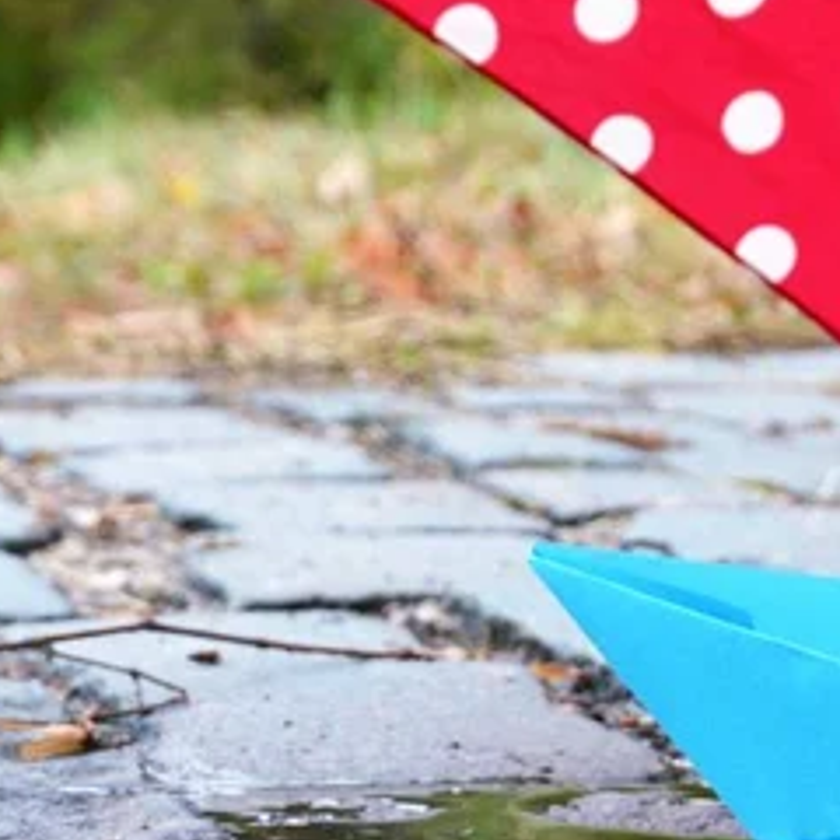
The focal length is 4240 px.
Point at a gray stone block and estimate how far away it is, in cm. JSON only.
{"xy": [386, 733], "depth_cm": 93.5}
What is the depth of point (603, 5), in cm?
80.6
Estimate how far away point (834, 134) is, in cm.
83.5
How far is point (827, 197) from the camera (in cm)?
83.7
